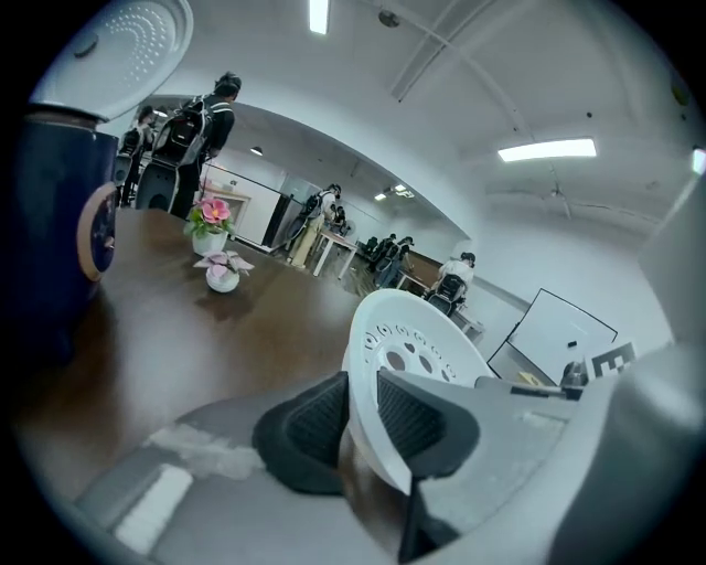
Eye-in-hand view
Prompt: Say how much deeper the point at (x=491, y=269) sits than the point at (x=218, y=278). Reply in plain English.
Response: Approximately 229.8 cm.

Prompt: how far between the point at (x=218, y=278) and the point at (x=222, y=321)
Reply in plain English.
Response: Close to 8.2 cm.

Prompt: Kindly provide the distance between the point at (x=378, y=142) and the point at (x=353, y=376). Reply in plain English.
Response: That's roughly 312.0 cm.

